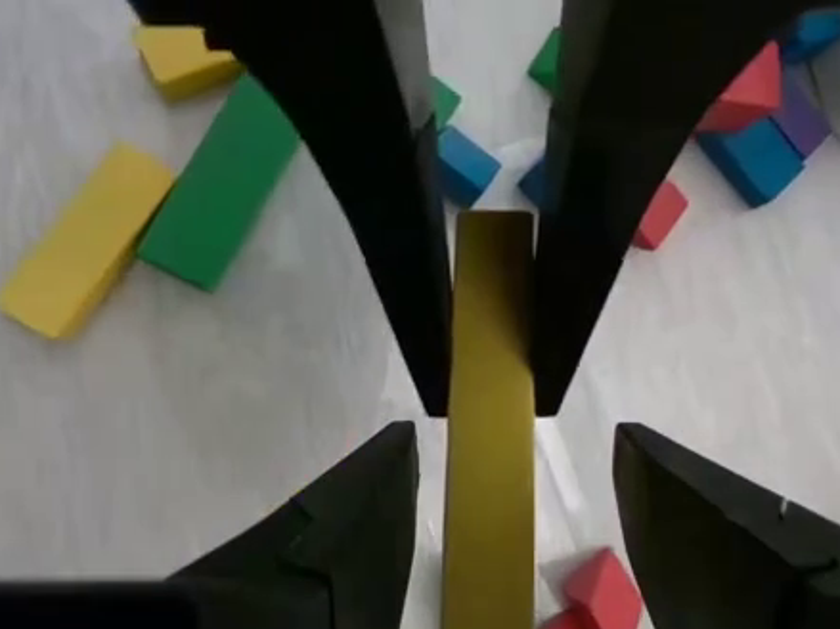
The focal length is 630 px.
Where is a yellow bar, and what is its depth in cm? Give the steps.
Pixel: (87, 241)
Edges: (27, 326), (156, 155)
Span in the image = √((156 − 27)² + (326 − 155)²) = 214 px
True span ≈ 7.8 cm
Depth = focal length × true span / span in the image = 630 × 7.8 / 214 = 23.0 cm
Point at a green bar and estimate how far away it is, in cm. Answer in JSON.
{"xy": [219, 182], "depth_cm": 24.0}
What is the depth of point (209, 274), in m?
0.236
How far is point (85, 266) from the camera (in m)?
0.227
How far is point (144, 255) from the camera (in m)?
0.232
